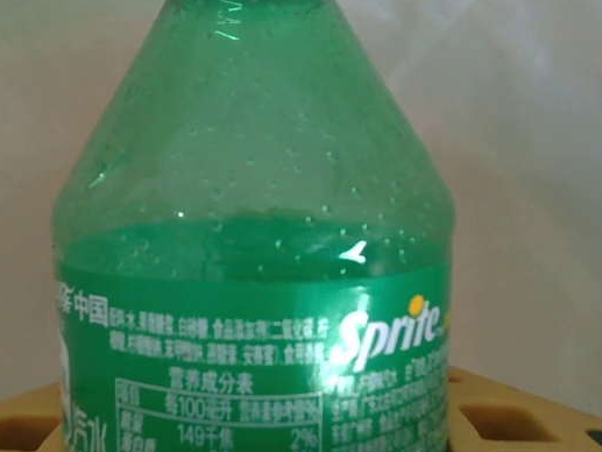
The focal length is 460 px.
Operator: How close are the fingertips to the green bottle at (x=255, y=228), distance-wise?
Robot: 0.056 meters.
